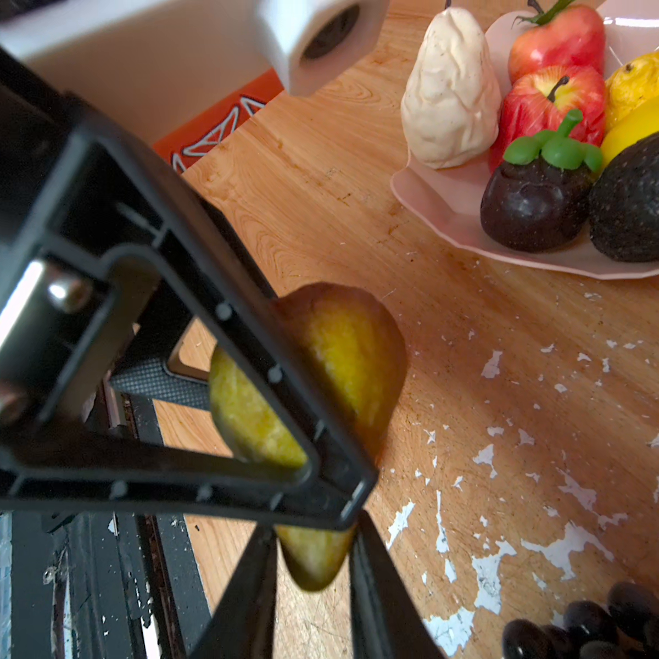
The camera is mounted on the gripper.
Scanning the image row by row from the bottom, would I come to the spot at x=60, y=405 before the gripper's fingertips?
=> no
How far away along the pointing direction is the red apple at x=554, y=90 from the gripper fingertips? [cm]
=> 21.1
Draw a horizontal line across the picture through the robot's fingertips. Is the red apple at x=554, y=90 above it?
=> yes
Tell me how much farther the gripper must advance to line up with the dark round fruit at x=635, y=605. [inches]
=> 0.8
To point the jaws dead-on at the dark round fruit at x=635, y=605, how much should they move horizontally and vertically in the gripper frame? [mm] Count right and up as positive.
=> (+125, -69)
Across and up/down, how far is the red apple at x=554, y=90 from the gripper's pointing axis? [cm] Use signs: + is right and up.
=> (+15.1, +10.6)
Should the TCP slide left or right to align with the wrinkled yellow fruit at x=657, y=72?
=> right
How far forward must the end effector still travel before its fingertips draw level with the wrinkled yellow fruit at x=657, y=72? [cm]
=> 21.0
